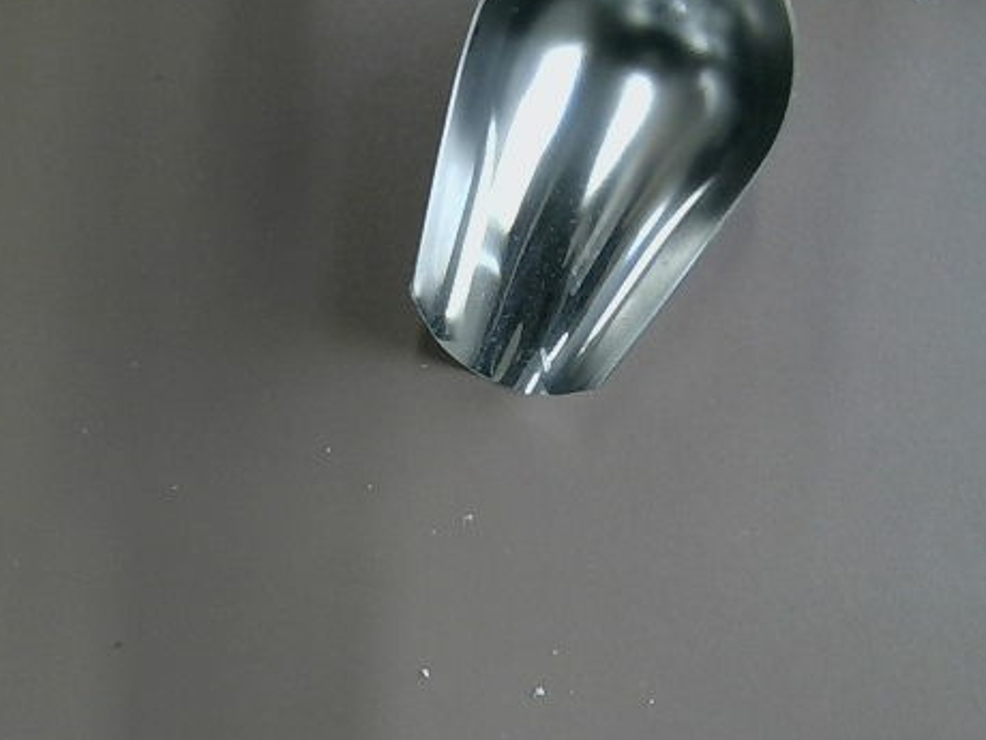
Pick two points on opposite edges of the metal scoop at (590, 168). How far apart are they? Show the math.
Real span ≈ 9.3 cm
Edge pixels: (443, 135), (735, 201)
Span in pixels = √((735 - 443)² + (201 - 135)²) = 299 px
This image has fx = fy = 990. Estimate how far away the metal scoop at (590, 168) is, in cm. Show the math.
Depth = focal length × real span / span in pixels = 990 × 9.3 / 299 = 30.8 cm
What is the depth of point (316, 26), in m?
0.334
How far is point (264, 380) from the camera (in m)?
0.338
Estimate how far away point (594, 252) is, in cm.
31.6
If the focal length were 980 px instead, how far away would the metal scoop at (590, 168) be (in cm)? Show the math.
Depth = focal length × real span / span in pixels = 980 × 9.3 / 299 = 30.5 cm
